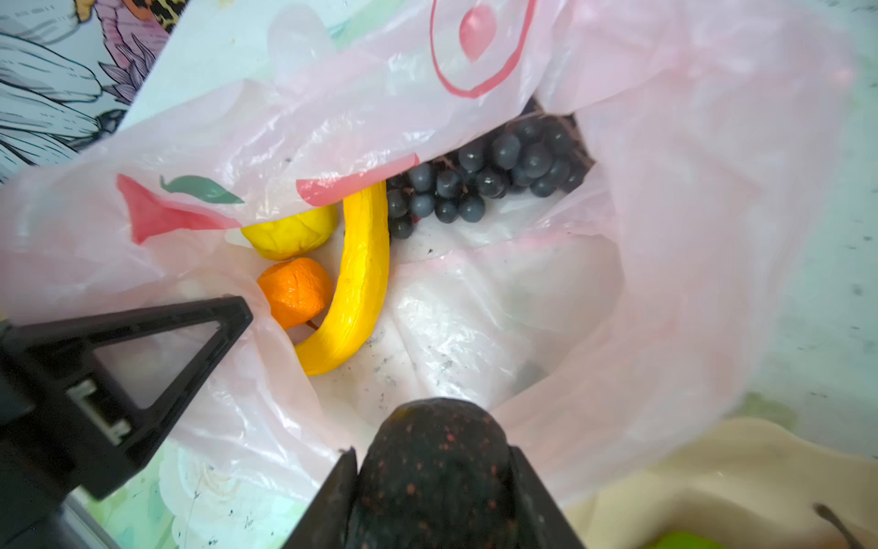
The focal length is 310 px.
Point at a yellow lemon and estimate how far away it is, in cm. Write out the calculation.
Pixel: (289, 232)
Edges: (253, 246), (336, 225)
Size in the image = √((336 − 253)² + (246 − 225)²) = 86 px
Physical size ≈ 5.9 cm
Depth = focal length × physical size / size in the image = 310 × 5.9 / 86 = 21.3 cm
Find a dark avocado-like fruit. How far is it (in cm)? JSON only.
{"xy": [435, 428], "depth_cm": 7.9}
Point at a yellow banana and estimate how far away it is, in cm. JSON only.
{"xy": [362, 275], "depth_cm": 19.6}
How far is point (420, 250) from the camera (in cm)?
23.7
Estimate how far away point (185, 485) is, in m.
0.25
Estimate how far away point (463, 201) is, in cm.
20.9
